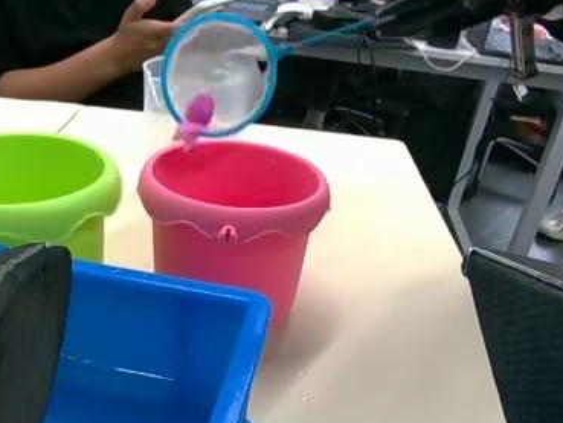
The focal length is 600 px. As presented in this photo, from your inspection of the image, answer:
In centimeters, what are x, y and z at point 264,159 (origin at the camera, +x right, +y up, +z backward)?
(-1.2, 3.3, -38.9)

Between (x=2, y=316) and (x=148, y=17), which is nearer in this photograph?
(x=2, y=316)

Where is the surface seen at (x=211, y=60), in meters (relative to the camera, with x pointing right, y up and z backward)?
(-0.047, 0.099, -0.397)

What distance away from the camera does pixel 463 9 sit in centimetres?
36.6

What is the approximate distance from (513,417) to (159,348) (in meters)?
0.214

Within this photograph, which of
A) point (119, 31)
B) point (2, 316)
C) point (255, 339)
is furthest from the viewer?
point (119, 31)

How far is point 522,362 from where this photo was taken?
0.085 meters

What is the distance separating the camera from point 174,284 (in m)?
0.267

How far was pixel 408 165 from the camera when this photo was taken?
2.160 feet

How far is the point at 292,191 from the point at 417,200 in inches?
8.96

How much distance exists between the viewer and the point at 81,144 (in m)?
0.364

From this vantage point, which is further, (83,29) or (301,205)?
(83,29)

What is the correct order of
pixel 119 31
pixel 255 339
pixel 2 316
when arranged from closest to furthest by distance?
pixel 2 316 → pixel 255 339 → pixel 119 31

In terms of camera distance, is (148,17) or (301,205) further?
(148,17)

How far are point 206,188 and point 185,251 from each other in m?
0.070

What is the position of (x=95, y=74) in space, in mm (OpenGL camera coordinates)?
(-309, 225, -981)

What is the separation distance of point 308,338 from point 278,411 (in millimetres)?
69

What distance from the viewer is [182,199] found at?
324mm

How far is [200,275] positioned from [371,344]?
125 millimetres

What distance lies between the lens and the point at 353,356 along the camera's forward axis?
37.5 cm

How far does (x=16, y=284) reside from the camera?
7.3cm

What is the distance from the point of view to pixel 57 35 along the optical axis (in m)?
0.998

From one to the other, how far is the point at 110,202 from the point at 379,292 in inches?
8.12
